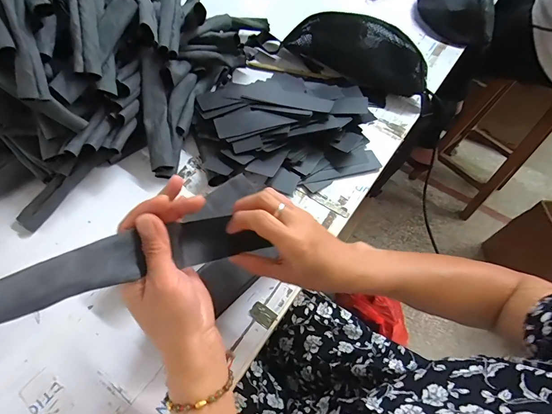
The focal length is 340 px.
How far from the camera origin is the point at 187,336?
270 mm

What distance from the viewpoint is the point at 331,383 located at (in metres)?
0.54

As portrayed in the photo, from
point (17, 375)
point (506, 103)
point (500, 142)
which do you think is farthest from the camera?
point (500, 142)

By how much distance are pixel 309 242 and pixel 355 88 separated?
390 mm

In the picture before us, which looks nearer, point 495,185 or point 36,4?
point 36,4

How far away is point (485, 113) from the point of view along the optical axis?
120.8cm

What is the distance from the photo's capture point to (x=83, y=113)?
1.546ft

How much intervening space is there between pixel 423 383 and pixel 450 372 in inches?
1.05

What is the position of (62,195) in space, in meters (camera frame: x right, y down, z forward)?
(-0.318, -0.018, 0.488)

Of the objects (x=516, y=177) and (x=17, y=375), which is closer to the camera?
(x=17, y=375)

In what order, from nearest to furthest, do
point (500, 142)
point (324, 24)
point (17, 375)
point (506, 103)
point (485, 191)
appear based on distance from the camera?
point (17, 375) < point (324, 24) < point (506, 103) < point (485, 191) < point (500, 142)

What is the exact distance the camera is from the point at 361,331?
22.21 inches

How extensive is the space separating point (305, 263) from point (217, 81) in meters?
0.46

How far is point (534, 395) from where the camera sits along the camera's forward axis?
25.7 cm

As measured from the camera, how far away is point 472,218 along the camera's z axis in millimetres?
1381

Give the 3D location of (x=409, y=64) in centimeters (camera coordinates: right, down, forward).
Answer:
(24.4, -26.3, 61.9)

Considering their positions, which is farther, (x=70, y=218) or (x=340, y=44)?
(x=340, y=44)

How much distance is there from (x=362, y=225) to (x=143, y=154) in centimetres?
98.9

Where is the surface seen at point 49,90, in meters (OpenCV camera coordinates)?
(-0.294, -0.152, 0.422)

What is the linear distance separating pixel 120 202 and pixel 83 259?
279 mm

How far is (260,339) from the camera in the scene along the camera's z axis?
16.23 inches

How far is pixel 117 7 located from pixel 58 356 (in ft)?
1.57

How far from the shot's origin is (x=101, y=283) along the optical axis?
247 millimetres
